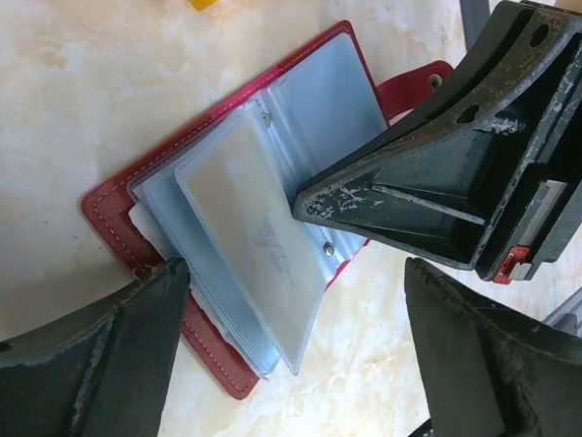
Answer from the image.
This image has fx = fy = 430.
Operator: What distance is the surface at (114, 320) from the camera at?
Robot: 9.2 centimeters
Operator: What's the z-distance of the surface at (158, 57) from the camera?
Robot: 15.1 centimeters
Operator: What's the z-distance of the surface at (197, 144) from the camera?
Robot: 15.0 centimeters
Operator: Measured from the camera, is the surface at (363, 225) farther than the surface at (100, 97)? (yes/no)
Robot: yes
